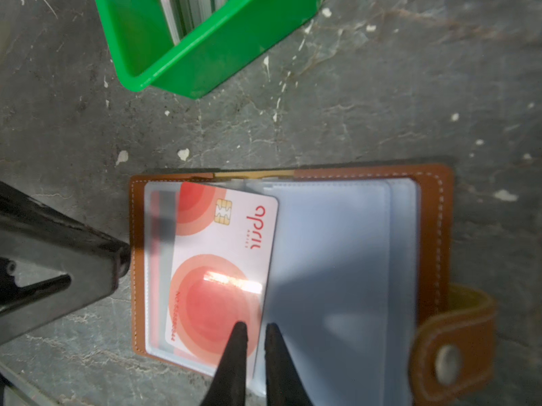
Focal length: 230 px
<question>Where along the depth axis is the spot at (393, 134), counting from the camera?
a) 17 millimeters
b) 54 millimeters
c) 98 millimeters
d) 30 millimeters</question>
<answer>c</answer>
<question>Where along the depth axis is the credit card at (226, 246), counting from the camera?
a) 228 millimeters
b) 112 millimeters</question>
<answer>b</answer>
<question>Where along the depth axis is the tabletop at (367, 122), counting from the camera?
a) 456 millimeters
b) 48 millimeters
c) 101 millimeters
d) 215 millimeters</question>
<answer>c</answer>
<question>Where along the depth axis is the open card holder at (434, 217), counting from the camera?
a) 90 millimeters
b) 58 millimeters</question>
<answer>a</answer>
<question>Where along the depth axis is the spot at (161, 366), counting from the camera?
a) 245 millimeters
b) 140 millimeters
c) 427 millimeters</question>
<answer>b</answer>
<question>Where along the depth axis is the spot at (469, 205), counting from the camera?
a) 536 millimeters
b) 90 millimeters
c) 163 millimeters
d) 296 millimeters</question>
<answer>b</answer>
